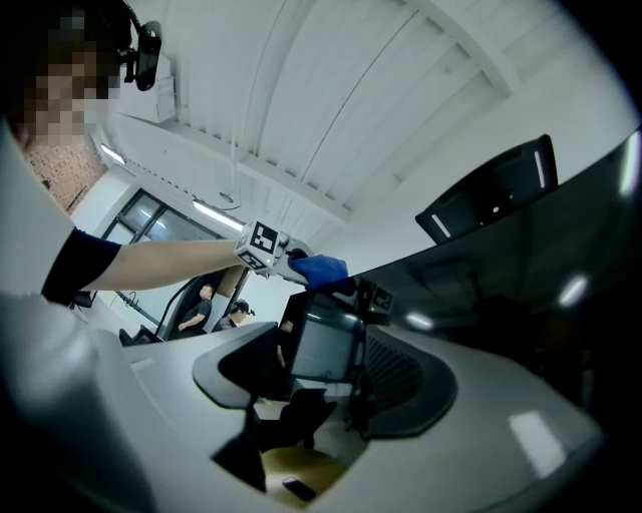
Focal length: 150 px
i need the depth for the point at [286, 188]
I need it in m. Number only. -> 1.45
what is distance of the point at [256, 173] to the camera
I need it in m. Number only. -> 1.35
When you look at this photo, can you tell me which of the two, the point at [258, 233] or the point at [278, 293], is positioned farther away from the camera that took it? -> point at [278, 293]
Which is the more distant of the point at [434, 173] and the point at [308, 138]? -> point at [308, 138]
How far away from the viewer does the point at [338, 159] sit? I need it in m. Number only. -> 1.23
need distance the point at [434, 173] to the point at [338, 159]
I need it in m. Number only. -> 0.81
Between the point at [286, 188] and the point at [258, 233], how far is it? I need it in m. Number only. -> 1.36
